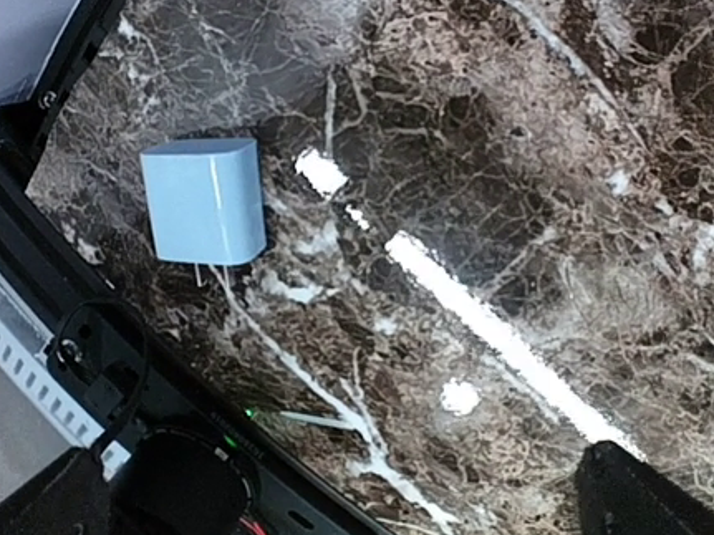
Suppose the white power strip gets towed away from the light blue cube plug. Which side of the white power strip is at the front, right or left?
Left
Counting objects from the left edge of the photo, would the white power strip be counted before the light blue cube plug?
Yes
Treated as a south-up map, would the white power strip lie to the south of the light blue cube plug?
No
When painting this scene from back to front, would the light blue cube plug be painted before the white power strip?
No
Is `depth(the light blue cube plug) - depth(the white power strip)` positive or negative?
Negative
